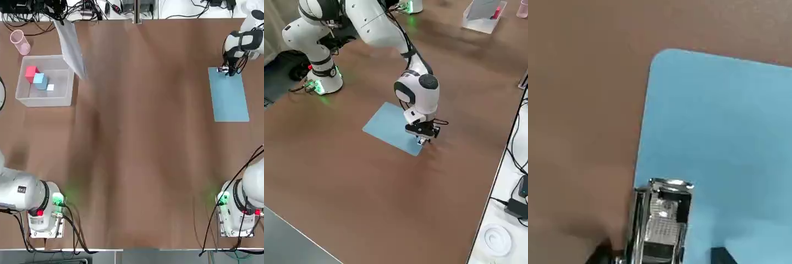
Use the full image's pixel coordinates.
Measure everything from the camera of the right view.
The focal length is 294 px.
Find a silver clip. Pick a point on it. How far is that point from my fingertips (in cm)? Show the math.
Where the fingertips would meet: pixel (665, 254), depth ≈ 15.6 cm
Silver clip: pixel (660, 230), depth ≈ 14.1 cm
Forward = object depth - fingertip depth = 14.1 - 15.6 = -1.5 cm
Right of the fingertips ≈ -0.2 cm
Down from the fingertips ≈ -1.7 cm
Total distance = sqrt(forward^2 + right^2 + down^2) = sqrt((-1.5)^2 + (-0.2)^2 + (-1.7)^2) = 2.3 cm
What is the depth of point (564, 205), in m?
0.148
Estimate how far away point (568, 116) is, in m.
0.142
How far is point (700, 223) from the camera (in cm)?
14.9
